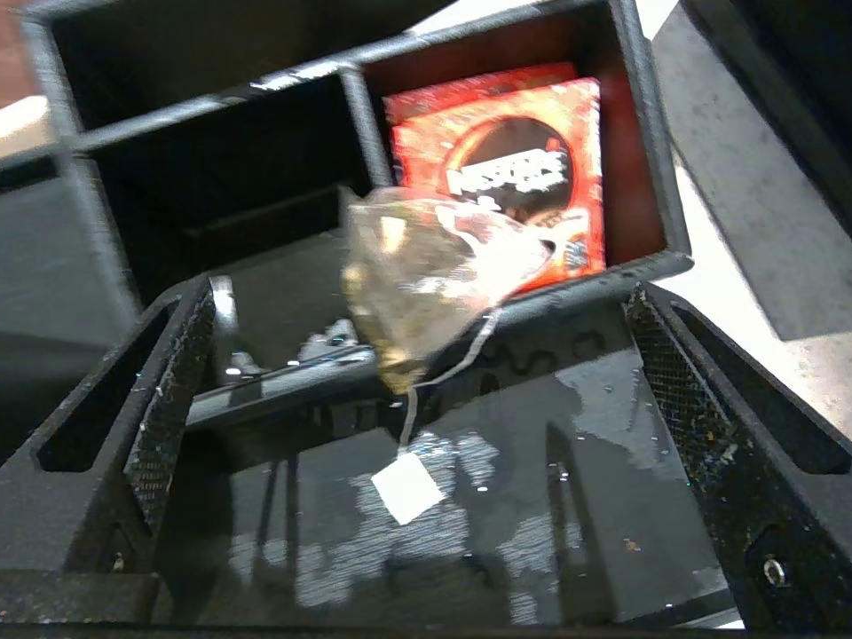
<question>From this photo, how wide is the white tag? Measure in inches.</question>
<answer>approx. 0.8 inches</answer>
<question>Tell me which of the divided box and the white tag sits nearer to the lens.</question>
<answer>the divided box</answer>
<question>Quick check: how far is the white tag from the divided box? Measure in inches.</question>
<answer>approx. 5.4 inches</answer>
